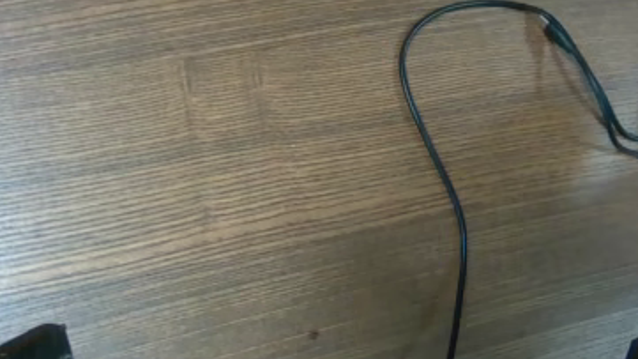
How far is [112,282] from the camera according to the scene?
28.0 centimetres

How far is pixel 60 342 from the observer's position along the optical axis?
0.10 meters

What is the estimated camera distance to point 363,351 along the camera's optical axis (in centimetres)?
30.2

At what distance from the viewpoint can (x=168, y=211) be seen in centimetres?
28.7

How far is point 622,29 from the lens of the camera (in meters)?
0.35

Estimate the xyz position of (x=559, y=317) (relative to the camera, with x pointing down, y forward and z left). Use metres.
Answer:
(0.080, 0.327, -0.140)

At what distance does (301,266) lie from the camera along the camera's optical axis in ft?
0.98

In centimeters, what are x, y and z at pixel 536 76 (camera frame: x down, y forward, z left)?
(-6.2, 33.5, -13.1)

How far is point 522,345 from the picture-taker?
0.32 m

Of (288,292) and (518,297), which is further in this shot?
(518,297)

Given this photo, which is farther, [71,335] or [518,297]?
[518,297]

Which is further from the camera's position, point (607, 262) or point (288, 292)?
point (607, 262)

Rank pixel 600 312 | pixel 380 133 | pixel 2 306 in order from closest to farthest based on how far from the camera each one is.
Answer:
1. pixel 2 306
2. pixel 380 133
3. pixel 600 312

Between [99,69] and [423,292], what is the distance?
202 millimetres

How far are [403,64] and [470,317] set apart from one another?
0.14m

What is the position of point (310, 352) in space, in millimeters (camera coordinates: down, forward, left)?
(88, 296, 4)

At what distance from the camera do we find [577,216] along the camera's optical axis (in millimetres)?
334

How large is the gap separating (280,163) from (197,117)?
0.05 m

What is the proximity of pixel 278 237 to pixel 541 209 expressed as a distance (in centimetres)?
15.5

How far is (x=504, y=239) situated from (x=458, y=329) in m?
0.06

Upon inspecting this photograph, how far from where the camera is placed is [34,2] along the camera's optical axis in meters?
0.28

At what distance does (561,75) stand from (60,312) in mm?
301

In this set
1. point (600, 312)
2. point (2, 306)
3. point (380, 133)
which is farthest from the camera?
point (600, 312)
